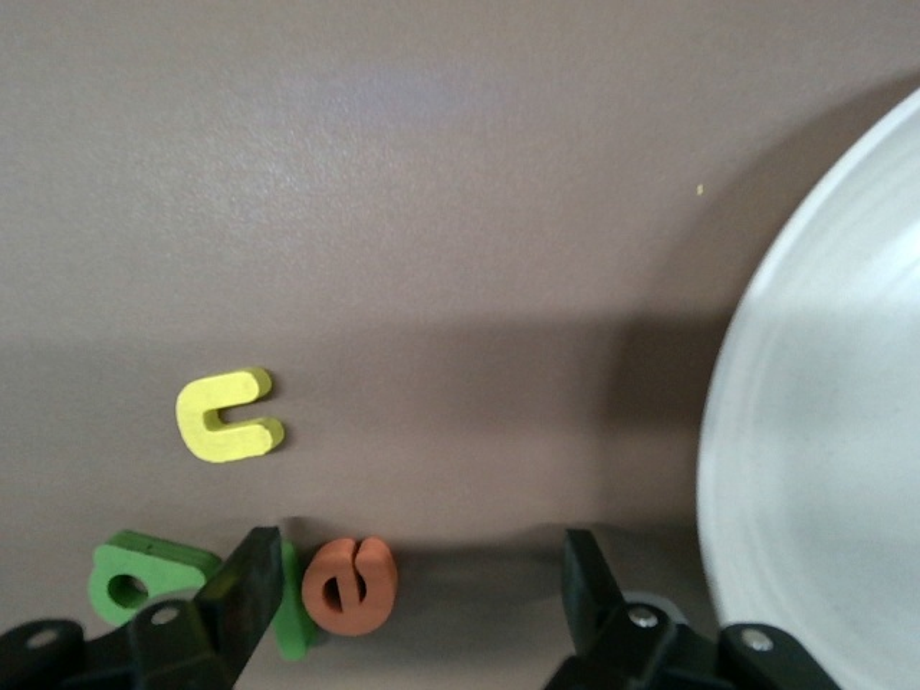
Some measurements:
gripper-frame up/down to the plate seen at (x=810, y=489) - Up 26mm.
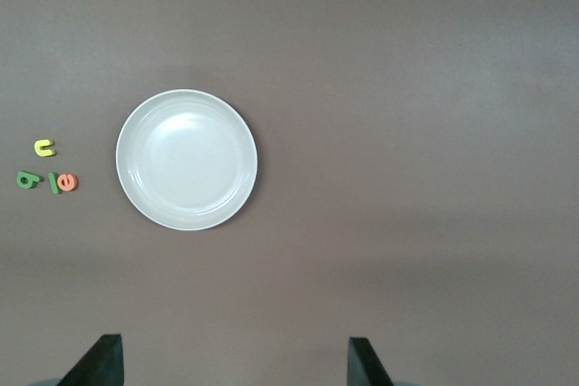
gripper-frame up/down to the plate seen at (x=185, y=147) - Up 98mm.
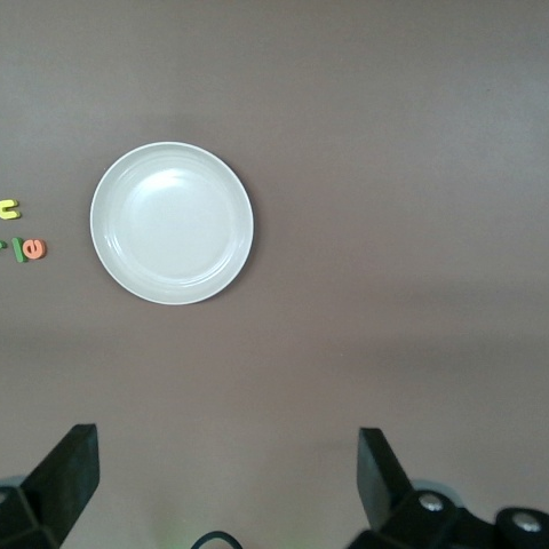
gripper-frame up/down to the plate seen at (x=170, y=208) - Up 98mm.
